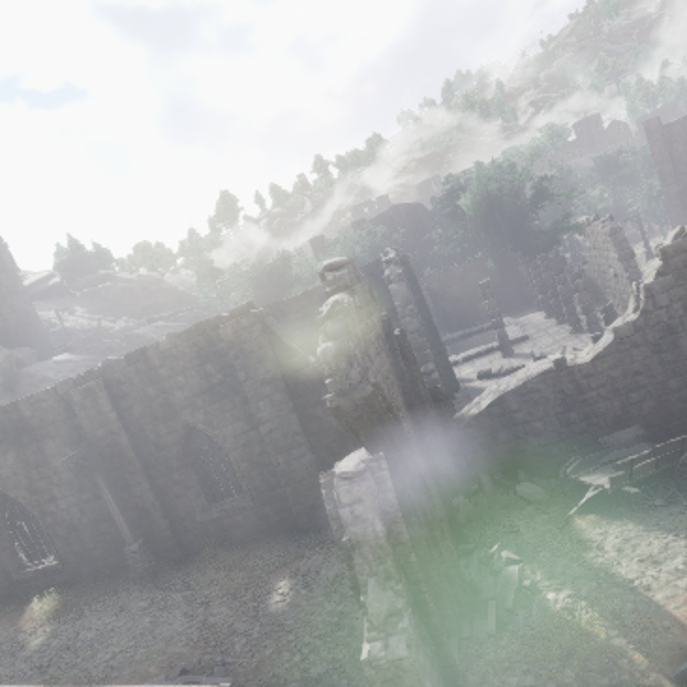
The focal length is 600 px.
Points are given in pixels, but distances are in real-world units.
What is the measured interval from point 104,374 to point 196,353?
10.4ft

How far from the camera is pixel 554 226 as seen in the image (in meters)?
45.0

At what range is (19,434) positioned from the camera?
20.3 m

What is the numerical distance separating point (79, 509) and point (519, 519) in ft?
47.7

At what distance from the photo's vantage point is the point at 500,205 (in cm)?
4658

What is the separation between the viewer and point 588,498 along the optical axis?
1452 centimetres

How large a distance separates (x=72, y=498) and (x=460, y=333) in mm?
27375

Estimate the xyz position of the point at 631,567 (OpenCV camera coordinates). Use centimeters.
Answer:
(597, 466, 1190)

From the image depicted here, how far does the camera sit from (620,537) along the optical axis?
13126 mm

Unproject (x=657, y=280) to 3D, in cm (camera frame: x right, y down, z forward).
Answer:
(867, -167, 1648)

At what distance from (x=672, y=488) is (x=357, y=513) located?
389 inches

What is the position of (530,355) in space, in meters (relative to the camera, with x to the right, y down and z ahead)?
(8.97, 0.68, 28.53)

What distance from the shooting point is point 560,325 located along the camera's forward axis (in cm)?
3257

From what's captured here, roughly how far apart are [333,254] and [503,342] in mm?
23072

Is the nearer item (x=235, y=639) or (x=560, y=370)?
(x=235, y=639)

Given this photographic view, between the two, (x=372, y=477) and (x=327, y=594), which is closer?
(x=372, y=477)

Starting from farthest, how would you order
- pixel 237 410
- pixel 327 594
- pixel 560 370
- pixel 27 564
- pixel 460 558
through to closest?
1. pixel 27 564
2. pixel 237 410
3. pixel 560 370
4. pixel 327 594
5. pixel 460 558

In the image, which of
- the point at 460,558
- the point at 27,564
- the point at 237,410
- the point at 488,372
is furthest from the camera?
the point at 488,372

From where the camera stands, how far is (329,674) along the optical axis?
11837mm

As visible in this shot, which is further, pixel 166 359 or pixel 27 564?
pixel 27 564

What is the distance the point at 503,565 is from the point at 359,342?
6.25 m

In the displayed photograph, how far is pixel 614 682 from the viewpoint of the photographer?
949cm

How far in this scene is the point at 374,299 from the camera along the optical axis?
14448 millimetres
